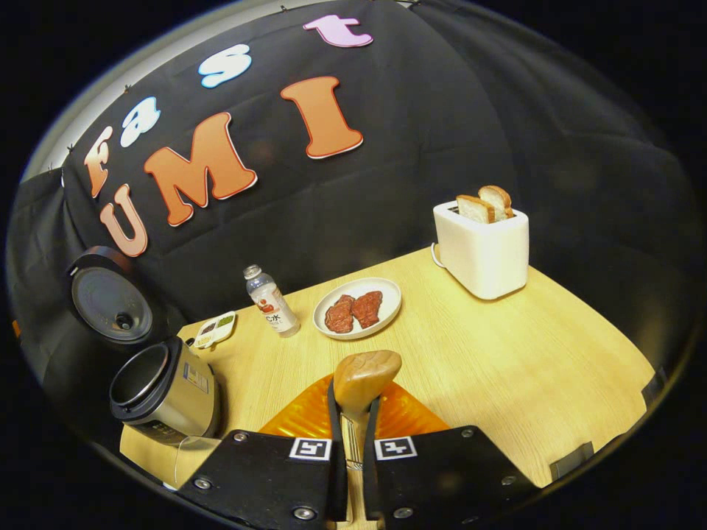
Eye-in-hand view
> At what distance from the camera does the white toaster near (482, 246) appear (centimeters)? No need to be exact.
about 34 cm
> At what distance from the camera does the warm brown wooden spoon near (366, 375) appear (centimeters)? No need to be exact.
about 10 cm
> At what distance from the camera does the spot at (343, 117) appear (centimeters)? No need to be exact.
about 54 cm
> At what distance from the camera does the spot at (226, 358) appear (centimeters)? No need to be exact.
about 50 cm
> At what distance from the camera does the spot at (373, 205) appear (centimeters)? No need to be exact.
about 67 cm
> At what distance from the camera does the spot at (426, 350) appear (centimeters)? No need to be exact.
about 35 cm
